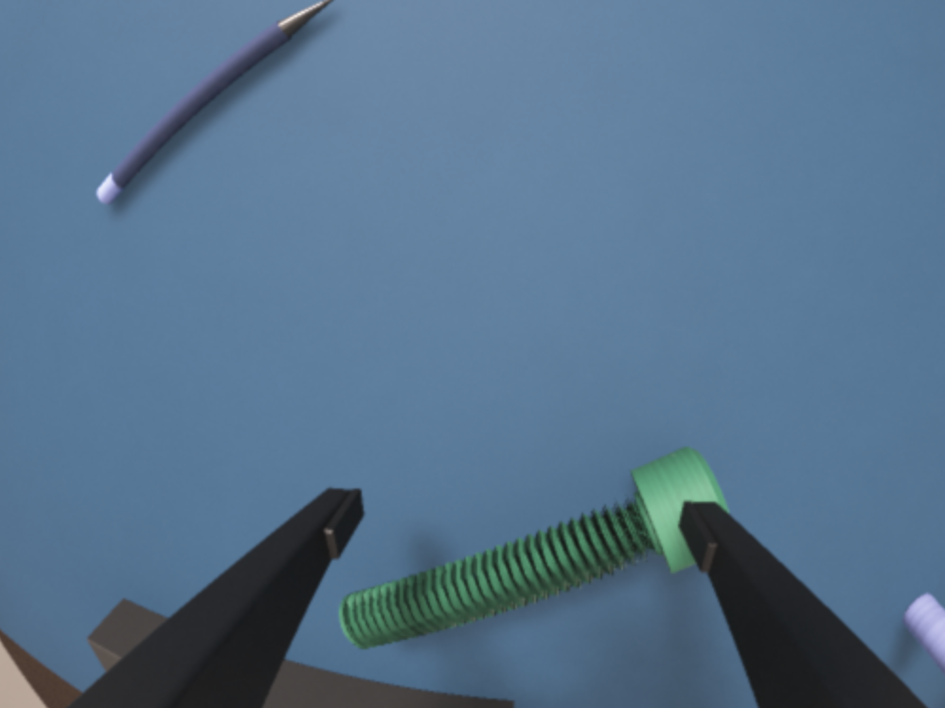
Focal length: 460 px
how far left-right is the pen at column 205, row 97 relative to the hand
Left 93 mm.
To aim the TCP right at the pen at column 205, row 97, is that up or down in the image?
Up.
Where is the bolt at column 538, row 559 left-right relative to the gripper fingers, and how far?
Right 4 mm.
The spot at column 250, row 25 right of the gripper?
Nope.
